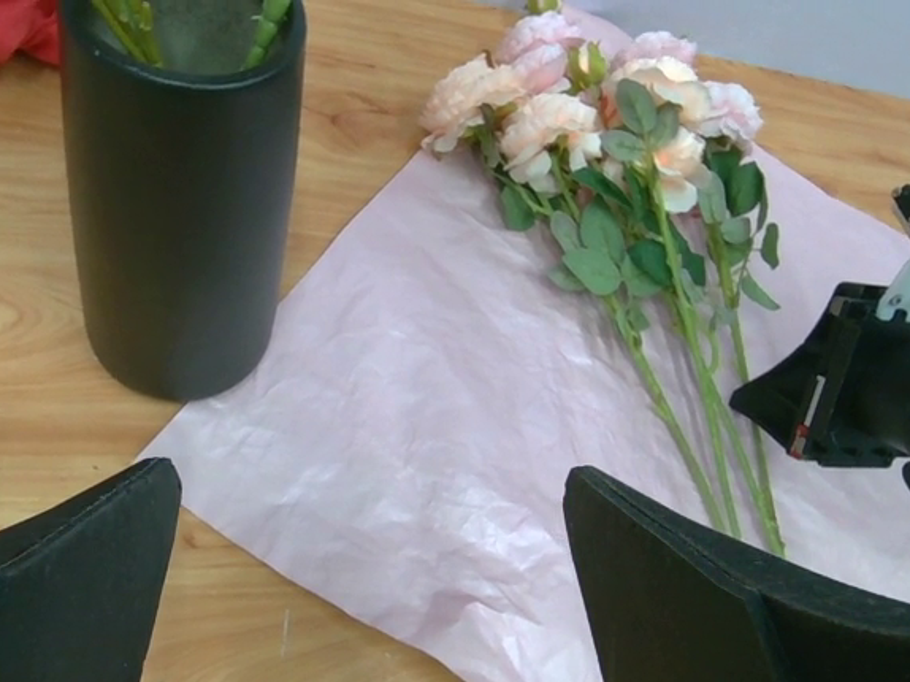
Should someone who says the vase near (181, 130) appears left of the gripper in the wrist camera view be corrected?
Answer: No.
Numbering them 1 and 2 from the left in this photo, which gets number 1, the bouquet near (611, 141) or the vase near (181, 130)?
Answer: The vase.
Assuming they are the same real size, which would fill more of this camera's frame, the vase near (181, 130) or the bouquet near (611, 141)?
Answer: The vase.
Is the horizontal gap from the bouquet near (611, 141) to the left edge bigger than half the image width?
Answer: Yes.
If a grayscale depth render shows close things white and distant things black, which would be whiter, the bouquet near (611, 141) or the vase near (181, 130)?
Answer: The vase.
